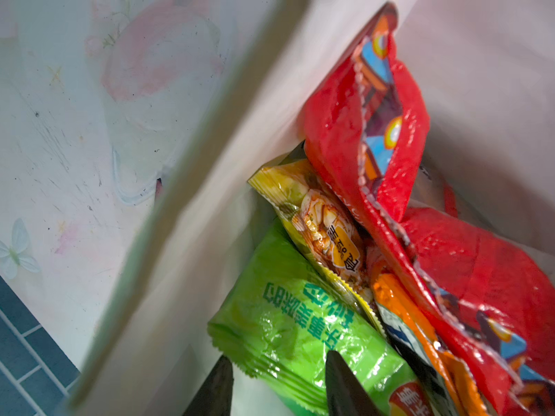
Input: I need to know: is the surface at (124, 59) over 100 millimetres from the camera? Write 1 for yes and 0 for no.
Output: 1
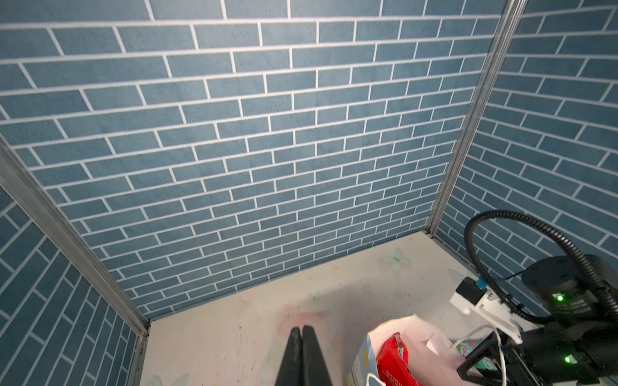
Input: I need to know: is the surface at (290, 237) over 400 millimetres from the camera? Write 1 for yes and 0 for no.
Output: 1
